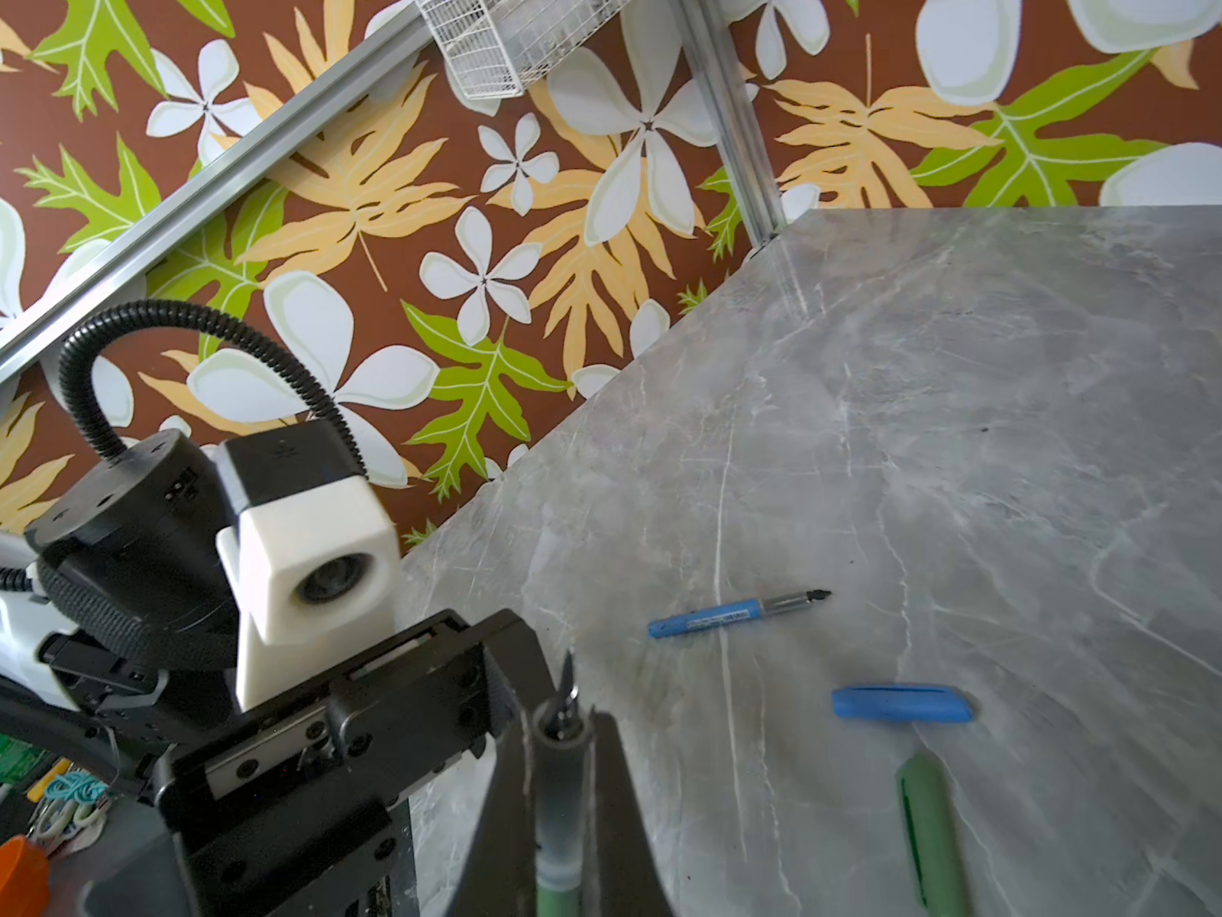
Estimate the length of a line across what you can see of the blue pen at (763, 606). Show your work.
True size ≈ 12.2 cm
Edges: (648, 632), (832, 592)
Size in pixels = √((832 - 648)² + (632 - 592)²) = 188 px
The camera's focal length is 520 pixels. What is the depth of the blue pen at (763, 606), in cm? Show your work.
Depth = focal length × true size / size in pixels = 520 × 12.2 / 188 = 33.7 cm
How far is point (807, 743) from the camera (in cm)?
27.8
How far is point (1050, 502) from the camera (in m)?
0.290
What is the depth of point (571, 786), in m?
0.075
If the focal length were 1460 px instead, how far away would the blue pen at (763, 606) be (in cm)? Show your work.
Depth = focal length × true size / size in pixels = 1460 × 12.2 / 188 = 94.7 cm
